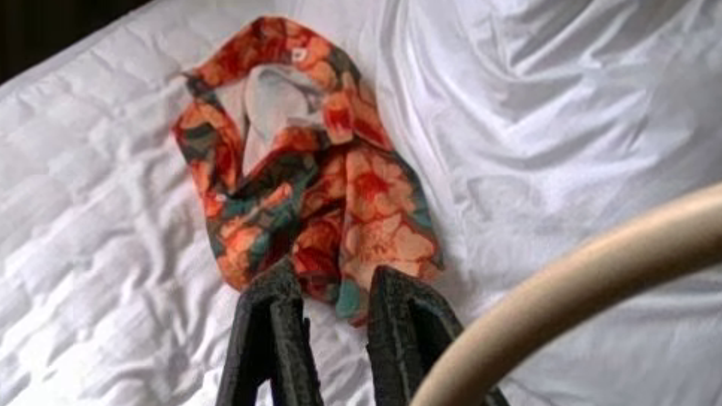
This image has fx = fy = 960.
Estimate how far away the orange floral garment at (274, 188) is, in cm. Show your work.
Physical size ≈ 22.5 cm
Endpoints: (207, 224), (383, 131)
Apparent size = √((383 - 207)² + (224 - 131)²) = 199 px
Depth = focal length · physical size / apparent size = 960 · 22.5 / 199 = 108.5 cm
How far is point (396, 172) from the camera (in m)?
1.064
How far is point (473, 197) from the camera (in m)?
1.012
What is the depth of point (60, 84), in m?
1.199
